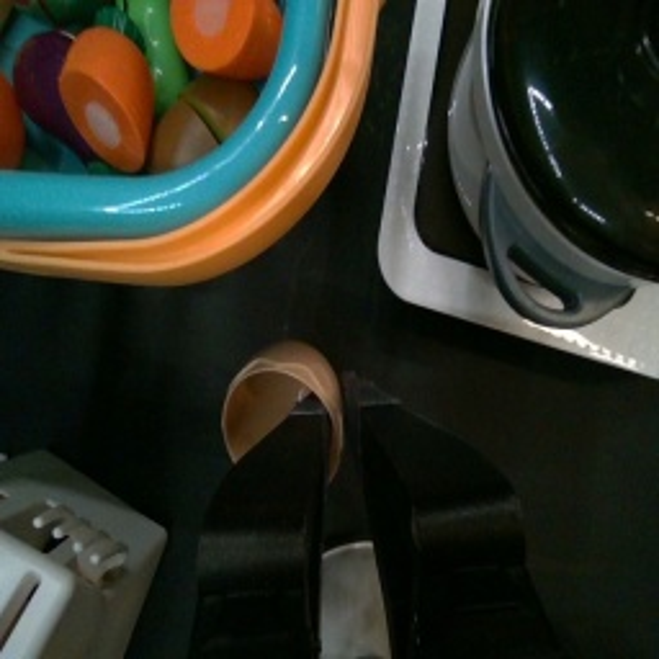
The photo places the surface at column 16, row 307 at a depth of 229mm.
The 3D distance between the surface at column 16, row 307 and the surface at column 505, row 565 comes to 267mm.
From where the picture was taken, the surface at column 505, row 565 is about 71mm away.
